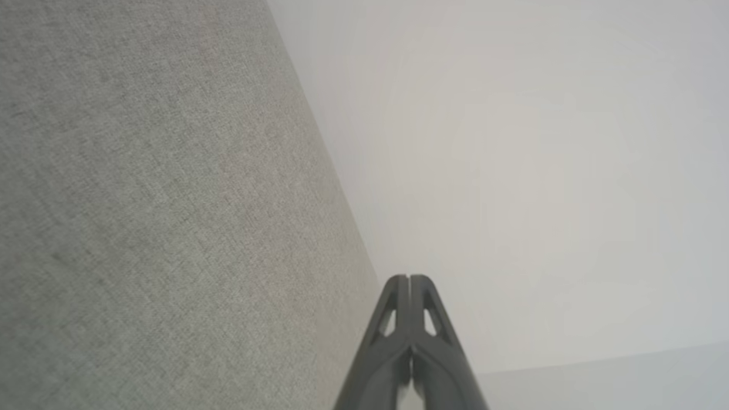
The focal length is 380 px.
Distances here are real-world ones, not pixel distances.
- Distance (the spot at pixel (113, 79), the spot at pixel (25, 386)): 12.9 centimetres
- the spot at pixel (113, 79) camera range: 18.7 centimetres
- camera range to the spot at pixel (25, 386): 12.4 centimetres
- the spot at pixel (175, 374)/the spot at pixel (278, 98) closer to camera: The spot at pixel (175, 374)
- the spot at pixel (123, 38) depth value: 19.9 centimetres
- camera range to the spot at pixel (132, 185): 17.9 centimetres
